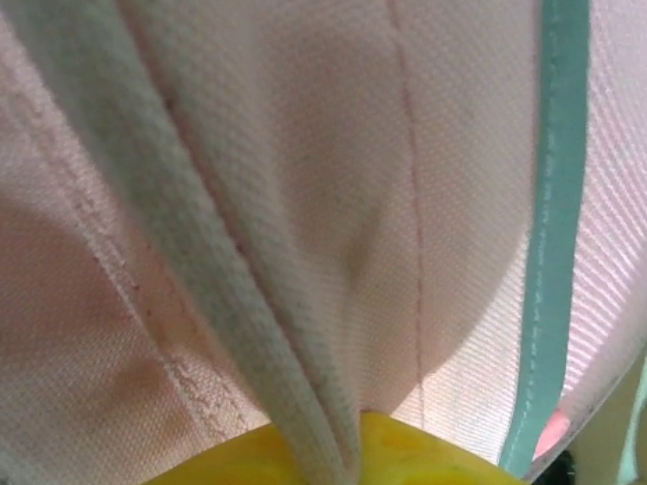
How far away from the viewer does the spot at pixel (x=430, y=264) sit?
96 mm.
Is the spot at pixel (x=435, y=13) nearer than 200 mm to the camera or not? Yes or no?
Yes.
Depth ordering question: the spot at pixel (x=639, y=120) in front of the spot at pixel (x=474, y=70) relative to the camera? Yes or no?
No.
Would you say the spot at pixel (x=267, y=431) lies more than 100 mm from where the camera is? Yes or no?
No.
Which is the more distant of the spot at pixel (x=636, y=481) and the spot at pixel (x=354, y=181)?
The spot at pixel (x=636, y=481).
